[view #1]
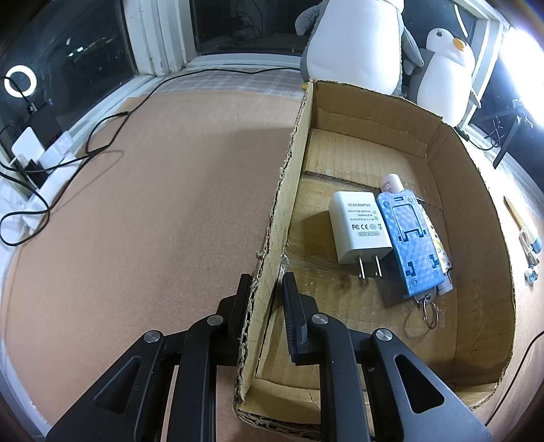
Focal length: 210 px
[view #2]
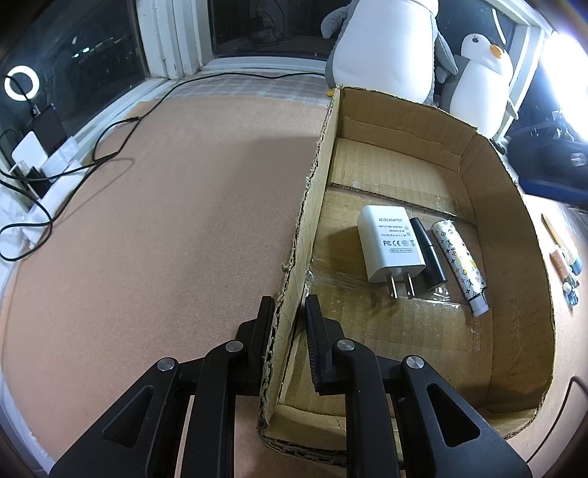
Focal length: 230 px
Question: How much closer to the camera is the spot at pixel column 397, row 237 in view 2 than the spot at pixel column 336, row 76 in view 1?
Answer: 121 mm

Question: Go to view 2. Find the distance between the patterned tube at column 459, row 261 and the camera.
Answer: 134 mm

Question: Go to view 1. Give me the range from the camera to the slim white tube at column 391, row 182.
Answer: 150 mm

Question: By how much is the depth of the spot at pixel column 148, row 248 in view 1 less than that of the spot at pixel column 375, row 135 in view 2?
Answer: 62 mm

